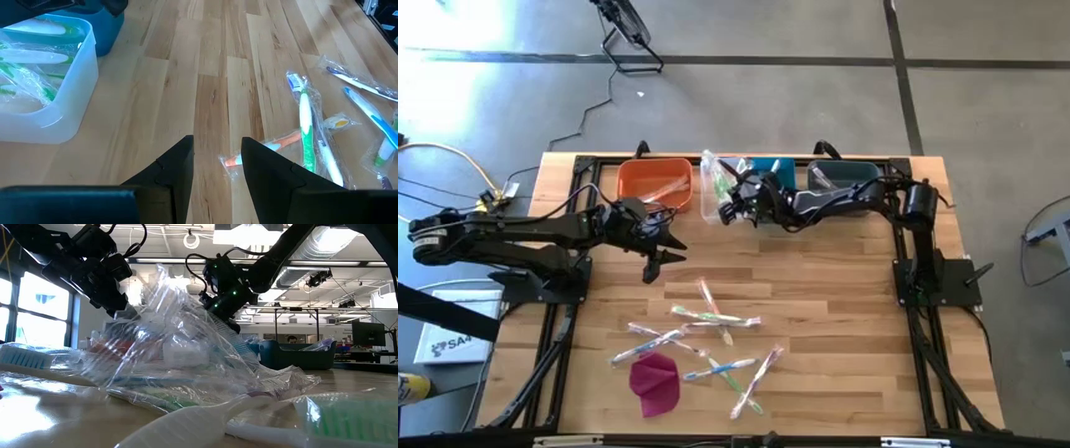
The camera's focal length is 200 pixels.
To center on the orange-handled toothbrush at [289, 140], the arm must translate right.
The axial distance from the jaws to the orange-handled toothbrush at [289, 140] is 13.1 centimeters.
